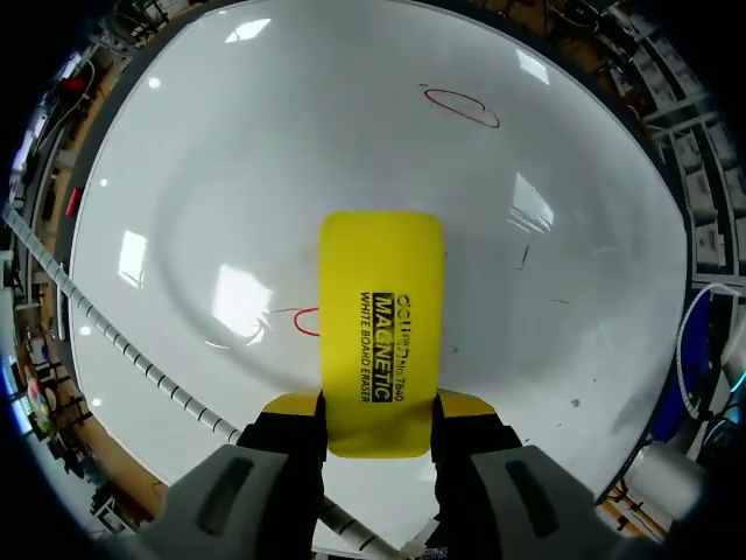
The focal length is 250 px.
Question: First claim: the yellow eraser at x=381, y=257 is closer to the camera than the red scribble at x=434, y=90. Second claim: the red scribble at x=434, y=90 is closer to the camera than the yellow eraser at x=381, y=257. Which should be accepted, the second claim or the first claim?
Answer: The first claim

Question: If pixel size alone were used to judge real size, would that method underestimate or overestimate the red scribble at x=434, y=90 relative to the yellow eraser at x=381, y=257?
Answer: Underestimate

